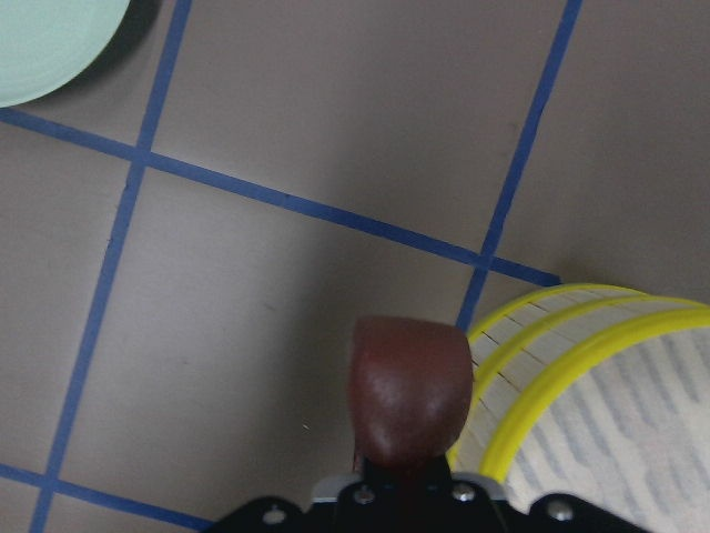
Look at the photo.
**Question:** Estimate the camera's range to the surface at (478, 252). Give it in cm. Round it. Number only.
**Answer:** 35

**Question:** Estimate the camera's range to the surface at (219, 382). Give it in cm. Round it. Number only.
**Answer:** 36

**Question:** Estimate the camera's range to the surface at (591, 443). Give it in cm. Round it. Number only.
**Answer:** 28

